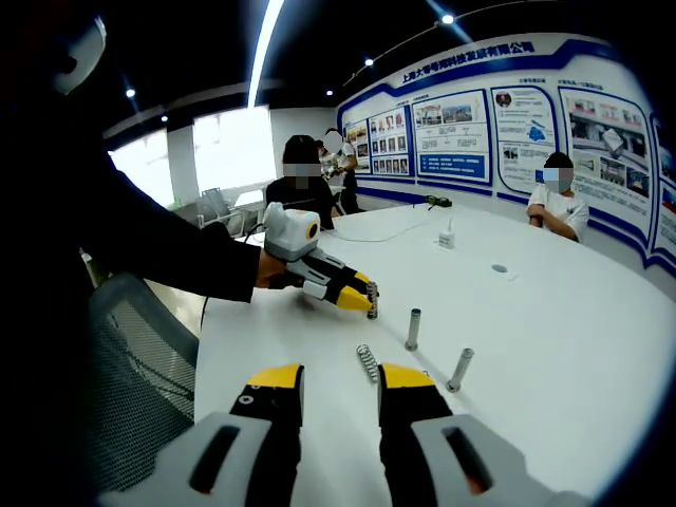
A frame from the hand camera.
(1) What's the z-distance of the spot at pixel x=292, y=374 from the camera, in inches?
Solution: The camera is separated from the spot at pixel x=292, y=374 by 3.7 inches.
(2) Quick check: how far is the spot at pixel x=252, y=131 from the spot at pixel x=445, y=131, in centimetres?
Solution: The distance separating the spot at pixel x=252, y=131 and the spot at pixel x=445, y=131 is roughly 360.8 centimetres.
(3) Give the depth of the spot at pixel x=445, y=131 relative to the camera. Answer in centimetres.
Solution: From where the picture was taken, the spot at pixel x=445, y=131 is about 206.6 centimetres away.
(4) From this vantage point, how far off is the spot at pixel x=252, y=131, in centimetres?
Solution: Relative to the camera, the spot at pixel x=252, y=131 sits at a depth of 370.7 centimetres.
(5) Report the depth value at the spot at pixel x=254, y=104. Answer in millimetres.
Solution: The camera is separated from the spot at pixel x=254, y=104 by 3244 millimetres.
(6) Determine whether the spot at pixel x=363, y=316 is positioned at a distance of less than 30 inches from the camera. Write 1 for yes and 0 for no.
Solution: 1
